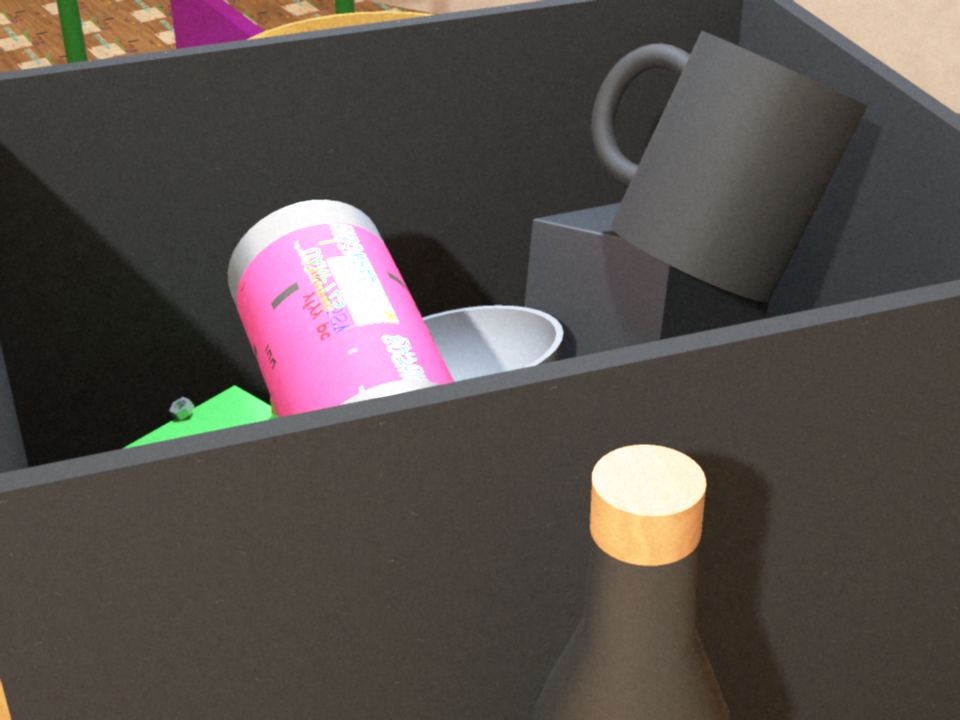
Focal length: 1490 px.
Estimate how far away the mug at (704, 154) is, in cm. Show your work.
True size: about 8.5 cm
Endpoints: (654, 256), (755, 54)
Apparent size = sqrt((755 - 654)^2 + (256 - 54)^2) = 226 px
Depth = focal length * true size / apparent size = 1490 * 8.5 / 226 = 56.0 cm
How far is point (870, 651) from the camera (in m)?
0.578
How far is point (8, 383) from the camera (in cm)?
71.1
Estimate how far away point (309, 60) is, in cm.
68.5
